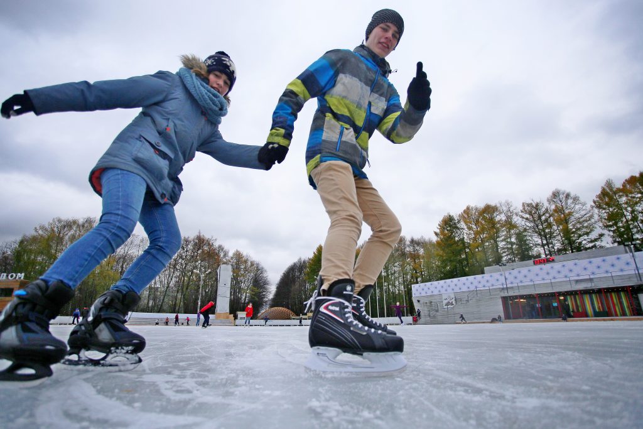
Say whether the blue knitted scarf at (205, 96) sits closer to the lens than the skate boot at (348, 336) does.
no

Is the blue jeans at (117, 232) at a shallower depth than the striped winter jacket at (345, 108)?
yes

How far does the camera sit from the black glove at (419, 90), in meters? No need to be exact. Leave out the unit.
1.66

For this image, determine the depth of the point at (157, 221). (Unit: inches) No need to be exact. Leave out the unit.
63

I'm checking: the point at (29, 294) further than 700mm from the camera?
yes

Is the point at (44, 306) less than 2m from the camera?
yes

